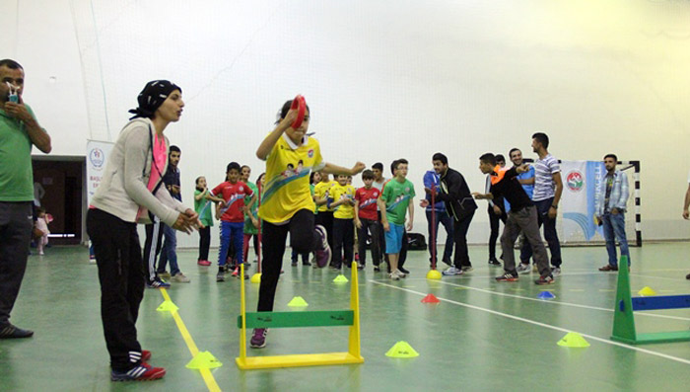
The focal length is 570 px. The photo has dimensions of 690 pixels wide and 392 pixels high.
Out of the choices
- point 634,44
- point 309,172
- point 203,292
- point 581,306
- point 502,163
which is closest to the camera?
point 309,172

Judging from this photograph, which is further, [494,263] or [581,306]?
[494,263]

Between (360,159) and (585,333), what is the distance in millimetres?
12798

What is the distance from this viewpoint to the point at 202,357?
355 centimetres

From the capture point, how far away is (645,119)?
19344mm

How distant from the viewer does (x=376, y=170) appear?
33.2ft

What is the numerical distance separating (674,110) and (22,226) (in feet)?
67.9

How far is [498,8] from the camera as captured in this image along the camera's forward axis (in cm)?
1850

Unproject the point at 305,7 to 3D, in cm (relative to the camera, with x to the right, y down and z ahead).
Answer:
(-117, -552, 1681)

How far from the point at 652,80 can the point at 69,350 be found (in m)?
20.5

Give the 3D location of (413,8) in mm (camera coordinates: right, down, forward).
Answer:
(2114, -5780, 17703)

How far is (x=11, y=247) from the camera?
167 inches

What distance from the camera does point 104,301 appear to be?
312 cm

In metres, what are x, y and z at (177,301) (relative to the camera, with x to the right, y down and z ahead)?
(-1.85, 1.17, 6.35)

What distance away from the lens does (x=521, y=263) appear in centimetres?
968

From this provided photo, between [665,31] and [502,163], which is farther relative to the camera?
[665,31]

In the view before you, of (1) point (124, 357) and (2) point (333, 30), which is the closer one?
(1) point (124, 357)

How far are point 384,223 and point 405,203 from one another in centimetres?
50

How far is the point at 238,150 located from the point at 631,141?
12.9 m

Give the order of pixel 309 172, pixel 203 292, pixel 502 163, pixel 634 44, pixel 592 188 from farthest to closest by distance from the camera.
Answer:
pixel 634 44 → pixel 592 188 → pixel 502 163 → pixel 203 292 → pixel 309 172

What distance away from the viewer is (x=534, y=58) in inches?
736

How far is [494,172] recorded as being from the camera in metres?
7.98

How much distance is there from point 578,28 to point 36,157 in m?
17.5
